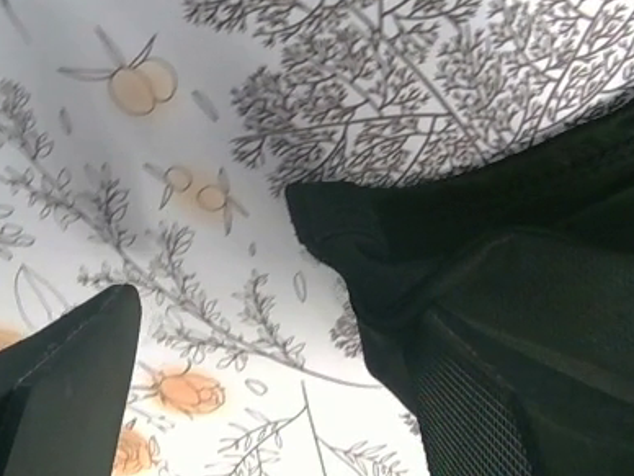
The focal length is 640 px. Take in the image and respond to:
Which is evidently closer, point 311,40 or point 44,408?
point 44,408

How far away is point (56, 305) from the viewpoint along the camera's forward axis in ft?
0.555

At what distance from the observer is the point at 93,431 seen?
4.48 inches

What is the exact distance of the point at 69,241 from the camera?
157 mm

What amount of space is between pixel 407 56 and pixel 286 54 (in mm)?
25

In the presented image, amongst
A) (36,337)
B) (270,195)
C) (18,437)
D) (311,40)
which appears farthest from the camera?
(270,195)

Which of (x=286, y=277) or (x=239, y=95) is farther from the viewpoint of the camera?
(x=286, y=277)

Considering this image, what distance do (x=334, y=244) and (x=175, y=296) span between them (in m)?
0.047

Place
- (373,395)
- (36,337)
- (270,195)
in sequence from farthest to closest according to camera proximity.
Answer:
(373,395), (270,195), (36,337)

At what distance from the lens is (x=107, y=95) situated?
13.6 cm

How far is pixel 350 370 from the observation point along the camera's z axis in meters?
0.180

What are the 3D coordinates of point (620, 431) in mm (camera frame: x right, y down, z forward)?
(33, 21, 72)

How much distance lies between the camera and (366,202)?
14.8 cm

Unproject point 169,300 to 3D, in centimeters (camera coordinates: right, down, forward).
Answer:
(-3.9, 1.6, 16.7)

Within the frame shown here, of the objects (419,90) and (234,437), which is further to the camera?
(234,437)

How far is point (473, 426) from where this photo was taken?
97mm

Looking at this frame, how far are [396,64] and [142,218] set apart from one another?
69 millimetres

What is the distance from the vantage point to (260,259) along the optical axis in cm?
15.9

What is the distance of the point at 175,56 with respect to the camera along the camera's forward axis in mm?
131

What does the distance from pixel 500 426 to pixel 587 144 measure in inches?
3.02

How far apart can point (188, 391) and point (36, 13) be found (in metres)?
0.111

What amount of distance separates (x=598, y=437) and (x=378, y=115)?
0.085m

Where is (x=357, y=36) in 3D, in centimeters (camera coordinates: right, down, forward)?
(0.8, -4.0, 12.9)
